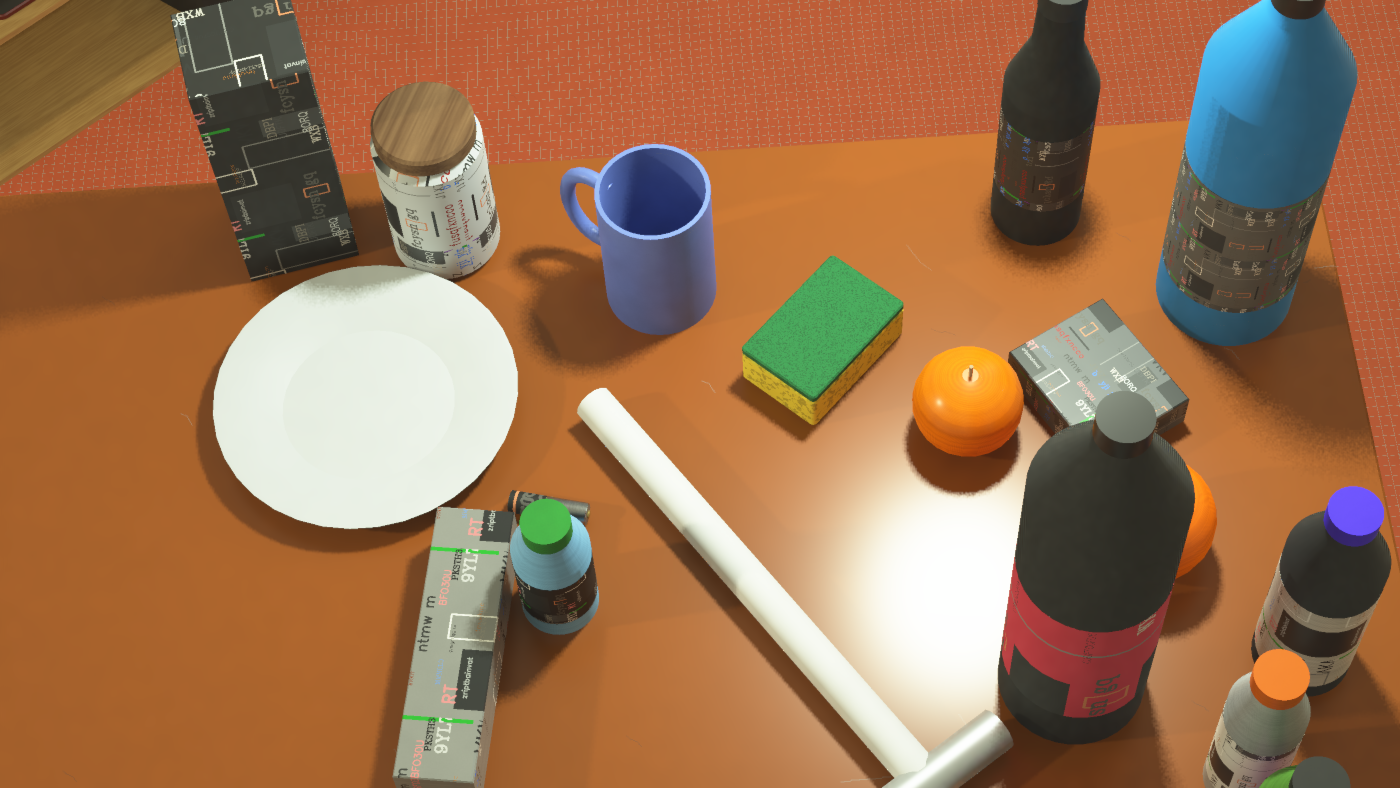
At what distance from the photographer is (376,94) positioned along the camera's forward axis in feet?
9.66

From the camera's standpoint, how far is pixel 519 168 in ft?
5.67

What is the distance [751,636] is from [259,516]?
1.056 feet

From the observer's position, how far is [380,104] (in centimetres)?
159.5

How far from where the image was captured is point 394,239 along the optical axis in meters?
1.67

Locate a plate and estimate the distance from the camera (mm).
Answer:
(365, 396), 1635 mm

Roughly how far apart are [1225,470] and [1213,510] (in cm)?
7.9

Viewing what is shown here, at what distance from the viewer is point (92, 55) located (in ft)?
9.78

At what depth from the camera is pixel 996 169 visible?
1.65m

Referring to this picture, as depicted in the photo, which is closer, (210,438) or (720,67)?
(210,438)

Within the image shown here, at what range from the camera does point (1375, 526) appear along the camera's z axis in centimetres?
136.2

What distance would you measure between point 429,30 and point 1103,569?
184.3 centimetres

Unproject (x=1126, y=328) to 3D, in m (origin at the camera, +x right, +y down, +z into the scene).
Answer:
(0.271, -0.042, 1.610)

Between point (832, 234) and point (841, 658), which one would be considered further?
point (832, 234)

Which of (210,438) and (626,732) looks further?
(210,438)

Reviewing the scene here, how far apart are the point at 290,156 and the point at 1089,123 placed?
0.50 m

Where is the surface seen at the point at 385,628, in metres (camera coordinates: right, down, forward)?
(-0.193, 0.144, 1.554)

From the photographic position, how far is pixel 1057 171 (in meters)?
1.61
